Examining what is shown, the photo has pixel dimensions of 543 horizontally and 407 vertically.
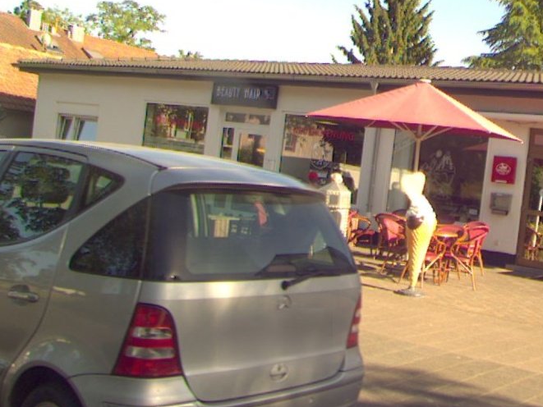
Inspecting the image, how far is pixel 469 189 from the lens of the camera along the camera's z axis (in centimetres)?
1939

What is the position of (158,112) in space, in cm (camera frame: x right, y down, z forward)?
(-301, -242, 2336)

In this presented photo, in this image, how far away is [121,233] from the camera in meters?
3.64

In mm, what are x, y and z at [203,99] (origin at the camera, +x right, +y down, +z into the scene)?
(-1569, -2441, 20412)

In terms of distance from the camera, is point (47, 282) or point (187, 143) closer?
point (47, 282)

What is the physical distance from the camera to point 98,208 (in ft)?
12.4

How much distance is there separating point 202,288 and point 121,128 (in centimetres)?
1938

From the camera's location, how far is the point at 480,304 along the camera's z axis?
33.8 feet

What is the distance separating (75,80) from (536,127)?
13.9 meters

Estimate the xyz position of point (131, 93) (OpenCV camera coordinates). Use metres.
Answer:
(-3.52, -2.75, 22.23)

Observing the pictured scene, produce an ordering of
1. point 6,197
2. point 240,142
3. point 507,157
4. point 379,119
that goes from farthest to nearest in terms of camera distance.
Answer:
point 240,142 > point 507,157 > point 379,119 > point 6,197

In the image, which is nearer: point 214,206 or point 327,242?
point 214,206

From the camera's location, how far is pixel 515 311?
998 cm

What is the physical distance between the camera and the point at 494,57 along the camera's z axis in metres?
46.1

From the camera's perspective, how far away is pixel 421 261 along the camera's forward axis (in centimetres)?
1049

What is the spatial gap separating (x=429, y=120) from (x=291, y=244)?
8401 mm

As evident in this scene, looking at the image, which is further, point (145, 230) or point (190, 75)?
point (190, 75)

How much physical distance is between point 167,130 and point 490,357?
17456mm

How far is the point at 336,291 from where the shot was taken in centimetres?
409

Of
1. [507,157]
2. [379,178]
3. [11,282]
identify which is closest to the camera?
[11,282]

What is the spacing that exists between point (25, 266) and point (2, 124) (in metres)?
23.5

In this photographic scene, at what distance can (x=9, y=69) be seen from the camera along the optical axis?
2797 centimetres

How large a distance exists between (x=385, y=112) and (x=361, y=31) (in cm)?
5209
